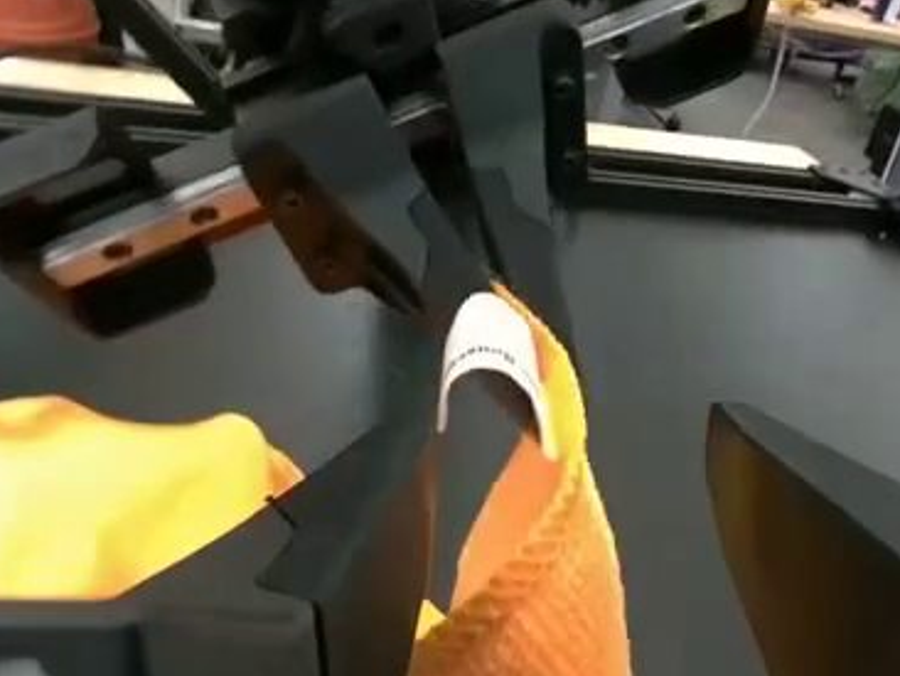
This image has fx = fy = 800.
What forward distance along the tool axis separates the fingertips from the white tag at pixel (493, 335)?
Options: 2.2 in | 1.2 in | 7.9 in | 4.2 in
1.2 in
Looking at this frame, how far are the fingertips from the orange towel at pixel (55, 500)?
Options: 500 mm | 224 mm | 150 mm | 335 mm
224 mm
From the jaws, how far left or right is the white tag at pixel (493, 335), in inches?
0.4 in left
